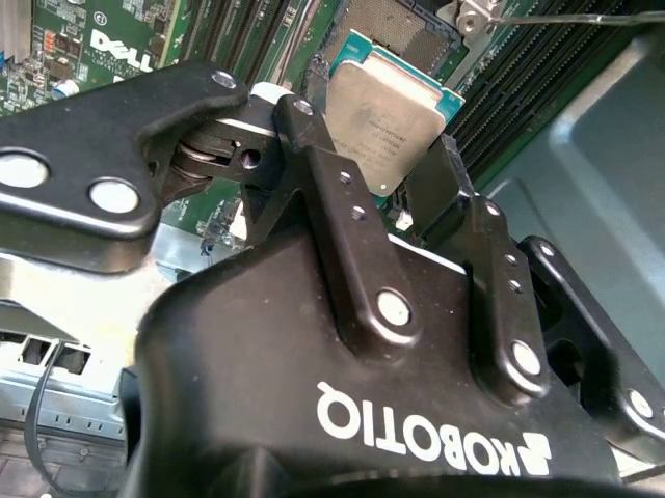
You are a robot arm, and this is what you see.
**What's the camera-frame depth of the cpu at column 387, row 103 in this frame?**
0.125 meters

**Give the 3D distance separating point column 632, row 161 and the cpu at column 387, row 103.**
0.111 meters

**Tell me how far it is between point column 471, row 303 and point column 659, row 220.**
0.111 meters

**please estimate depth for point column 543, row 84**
0.188 meters

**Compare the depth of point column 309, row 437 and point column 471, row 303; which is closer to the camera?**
Point column 309, row 437

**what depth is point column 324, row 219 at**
0.072 meters

